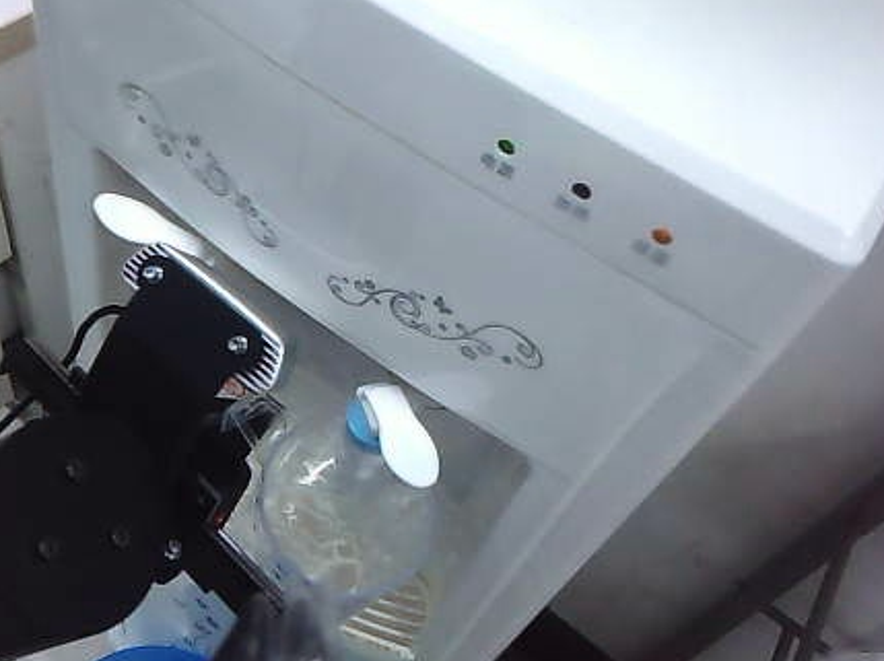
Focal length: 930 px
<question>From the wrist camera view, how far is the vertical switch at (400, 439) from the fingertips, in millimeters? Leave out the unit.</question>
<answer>261</answer>
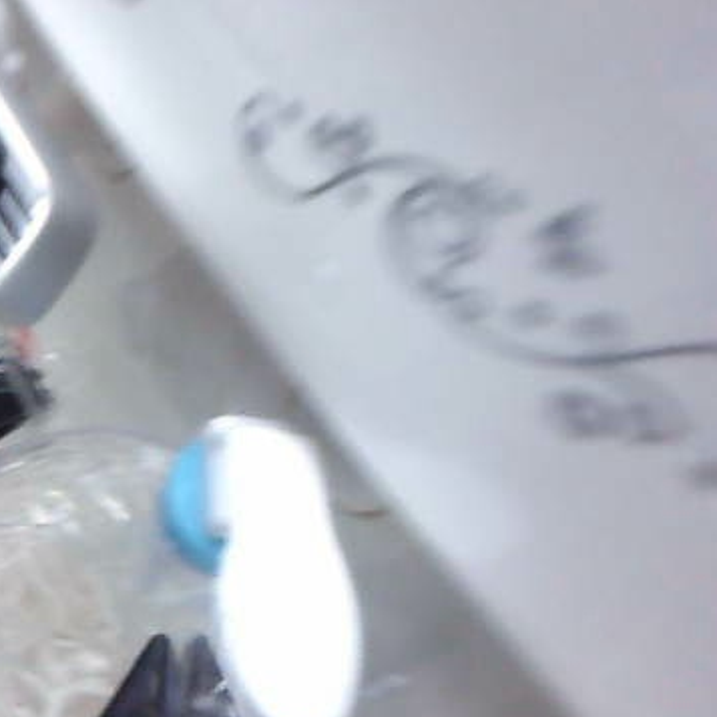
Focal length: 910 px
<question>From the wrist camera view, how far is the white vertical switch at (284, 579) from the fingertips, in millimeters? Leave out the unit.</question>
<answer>39</answer>
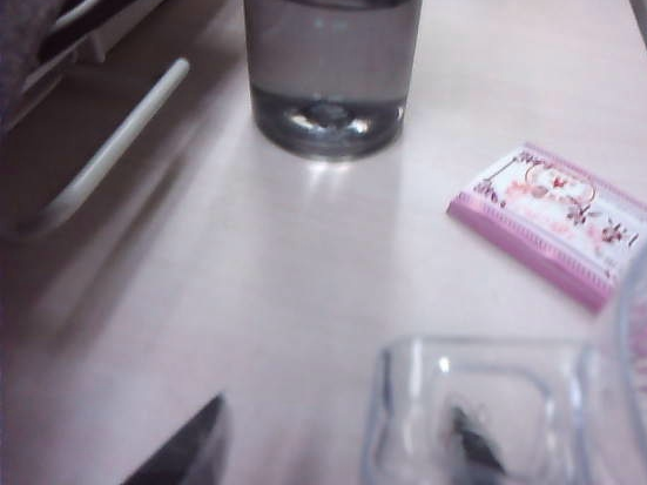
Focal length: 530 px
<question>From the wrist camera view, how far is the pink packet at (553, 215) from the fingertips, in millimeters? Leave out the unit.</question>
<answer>142</answer>
